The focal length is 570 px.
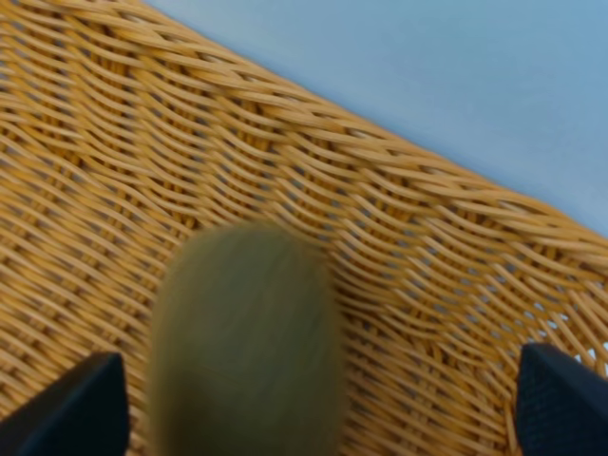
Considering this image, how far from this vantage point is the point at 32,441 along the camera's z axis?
78 mm

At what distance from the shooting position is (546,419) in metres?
0.090

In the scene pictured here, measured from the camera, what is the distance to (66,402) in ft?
0.290

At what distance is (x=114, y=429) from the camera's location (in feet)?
0.314

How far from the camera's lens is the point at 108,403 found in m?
0.097

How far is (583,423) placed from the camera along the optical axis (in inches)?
3.47
